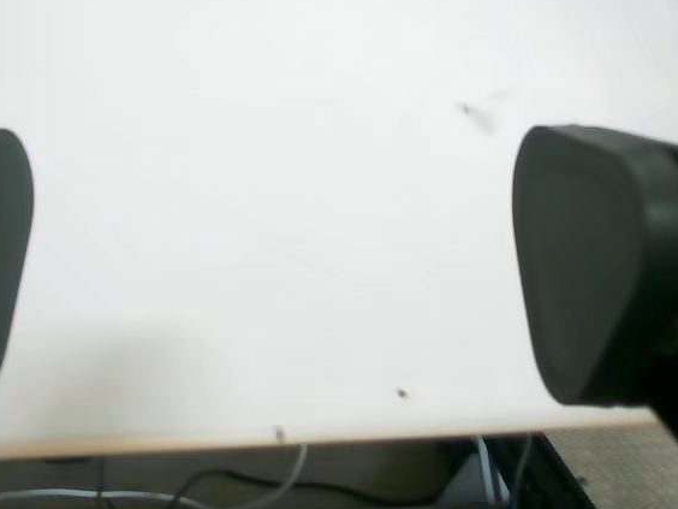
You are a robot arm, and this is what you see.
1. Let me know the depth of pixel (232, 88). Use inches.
9 inches.
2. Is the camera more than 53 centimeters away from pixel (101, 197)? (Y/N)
N.
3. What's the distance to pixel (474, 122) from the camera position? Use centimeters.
21 centimeters.
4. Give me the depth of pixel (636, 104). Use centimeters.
22 centimeters.
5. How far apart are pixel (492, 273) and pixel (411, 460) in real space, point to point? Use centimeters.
74 centimeters.
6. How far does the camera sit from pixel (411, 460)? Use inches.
35 inches.
